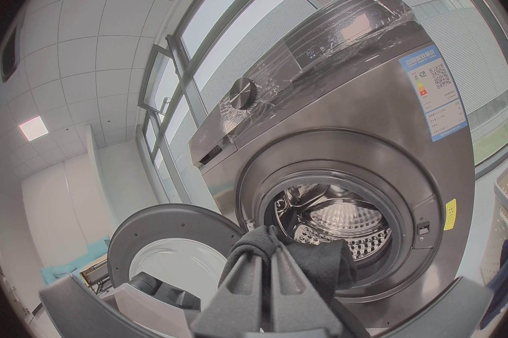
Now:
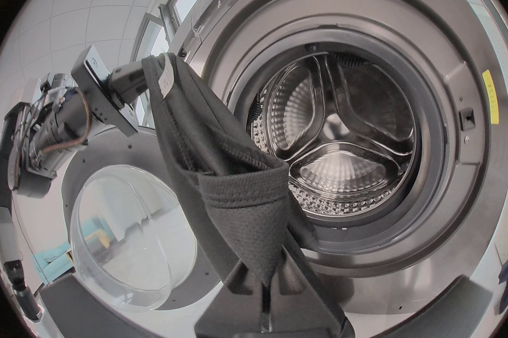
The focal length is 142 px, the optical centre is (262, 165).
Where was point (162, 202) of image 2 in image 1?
[214, 262]
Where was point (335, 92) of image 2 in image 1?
hidden
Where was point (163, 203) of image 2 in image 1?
[215, 263]
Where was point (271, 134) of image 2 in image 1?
hidden
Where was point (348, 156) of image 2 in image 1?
[350, 205]
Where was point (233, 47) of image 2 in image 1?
[266, 162]
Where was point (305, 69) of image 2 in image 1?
hidden
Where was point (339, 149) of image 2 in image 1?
[343, 200]
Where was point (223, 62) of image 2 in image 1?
[258, 169]
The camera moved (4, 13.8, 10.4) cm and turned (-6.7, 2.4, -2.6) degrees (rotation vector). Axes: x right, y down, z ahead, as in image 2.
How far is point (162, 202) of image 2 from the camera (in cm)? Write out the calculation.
Match in image 1: (214, 262)
Lens distortion: too large to triangulate
Depth: about 23.1 cm
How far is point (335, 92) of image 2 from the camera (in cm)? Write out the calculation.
Match in image 1: hidden, so can't triangulate
Depth: about 34.8 cm
